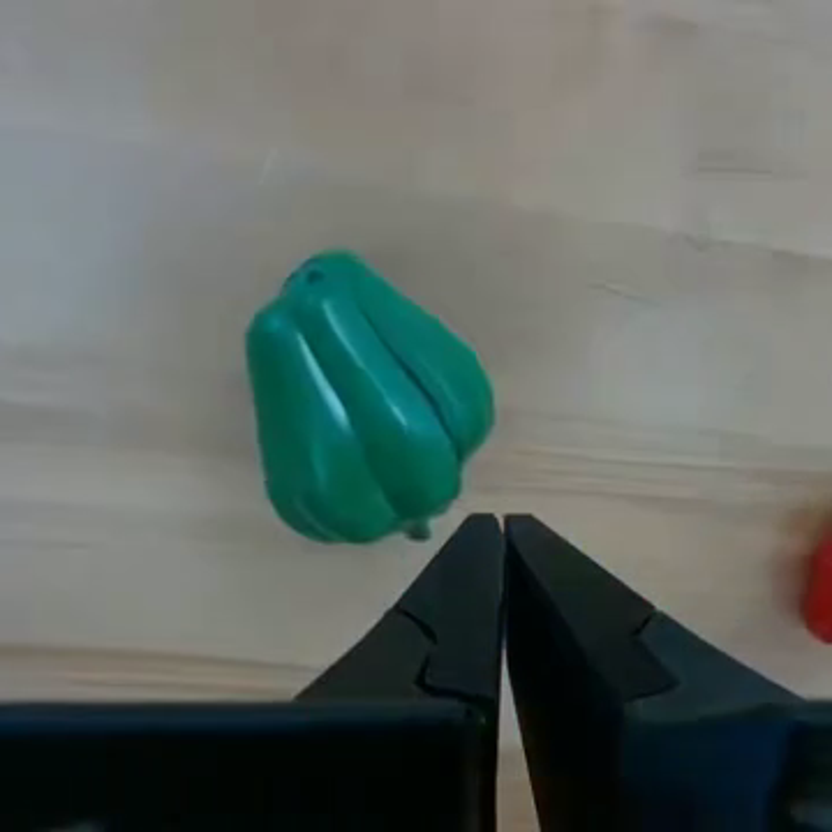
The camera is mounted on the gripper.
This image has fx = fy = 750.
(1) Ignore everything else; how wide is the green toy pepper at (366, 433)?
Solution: Around 4.8cm, I'd say.
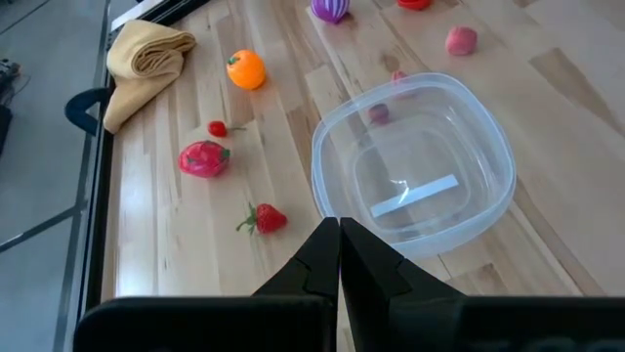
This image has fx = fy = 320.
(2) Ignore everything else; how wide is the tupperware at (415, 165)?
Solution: Around 19.1cm, I'd say.
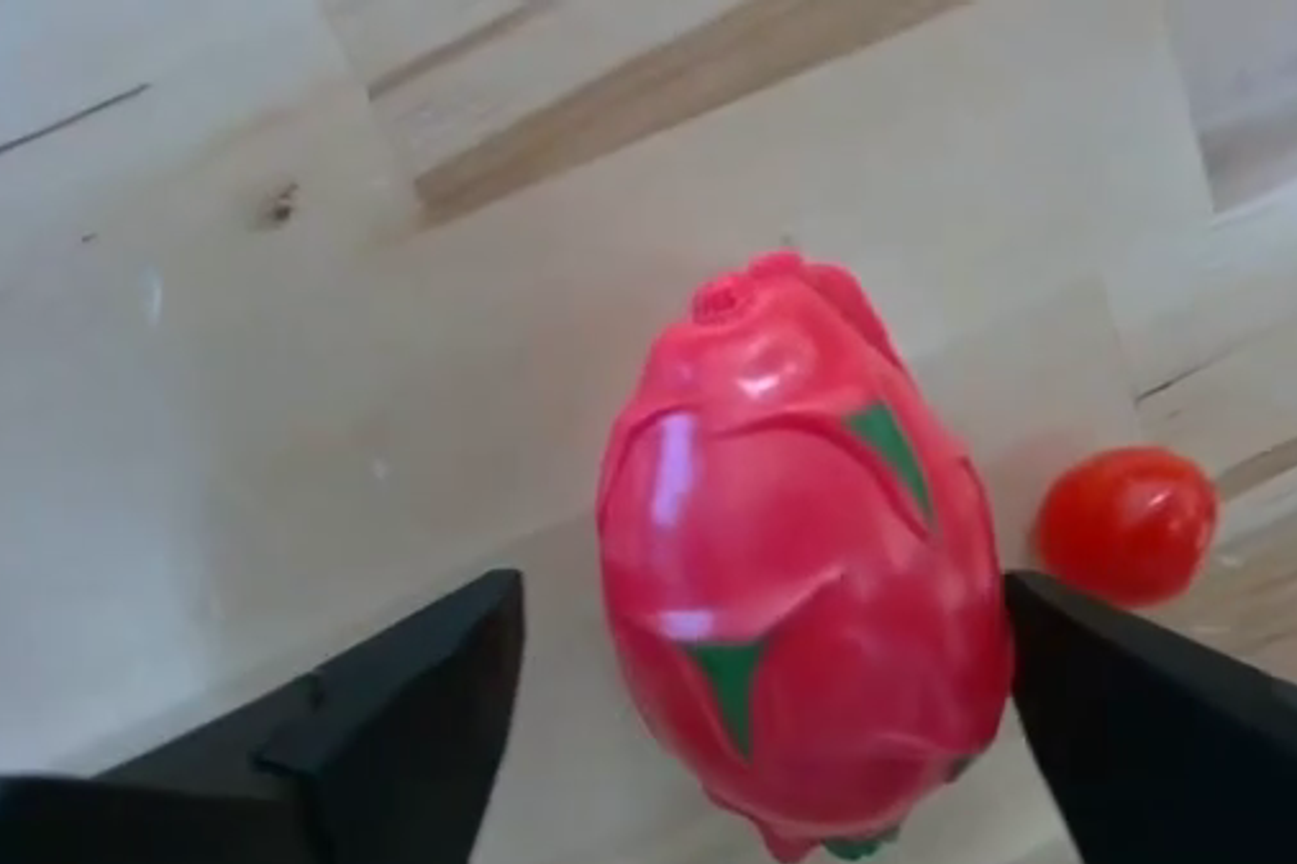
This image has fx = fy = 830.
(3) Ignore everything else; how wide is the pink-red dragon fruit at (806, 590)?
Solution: Around 4.5cm, I'd say.
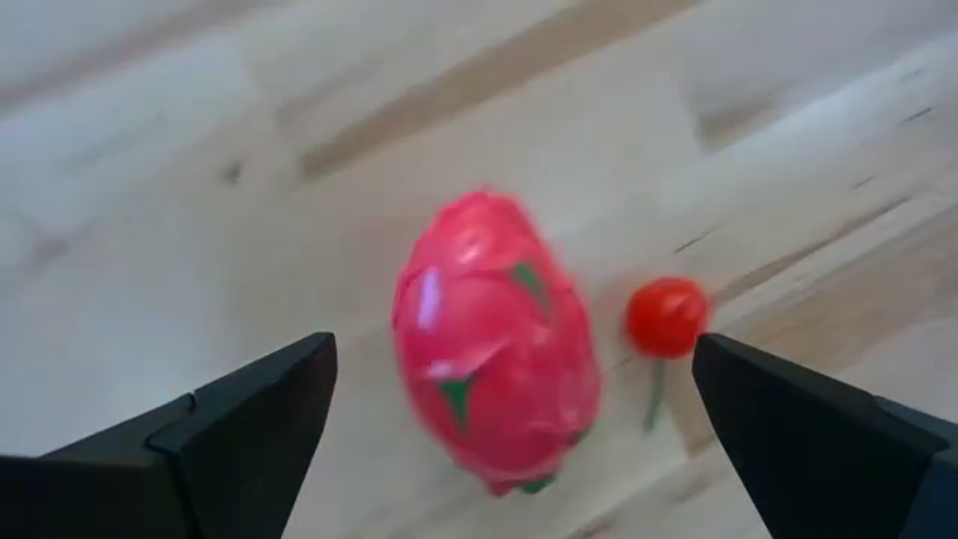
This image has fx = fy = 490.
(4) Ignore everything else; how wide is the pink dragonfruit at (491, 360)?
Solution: Around 4.5cm, I'd say.
